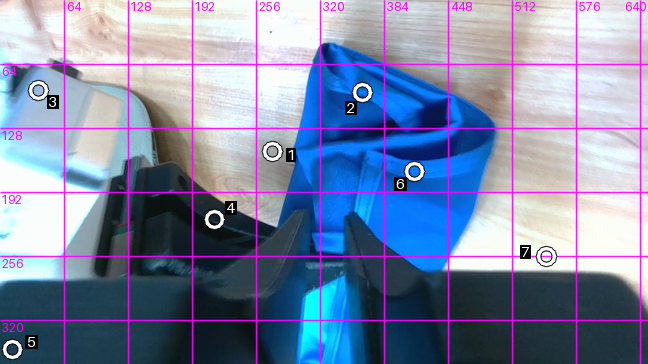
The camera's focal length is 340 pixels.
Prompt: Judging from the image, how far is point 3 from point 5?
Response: 0.086 meters

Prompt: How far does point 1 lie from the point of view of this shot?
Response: 0.228 meters

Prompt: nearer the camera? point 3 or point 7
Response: Point 3

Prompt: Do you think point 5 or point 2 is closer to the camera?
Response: Point 5

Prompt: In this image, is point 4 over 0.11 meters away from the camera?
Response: Yep

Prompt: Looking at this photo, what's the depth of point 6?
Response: 0.162 meters

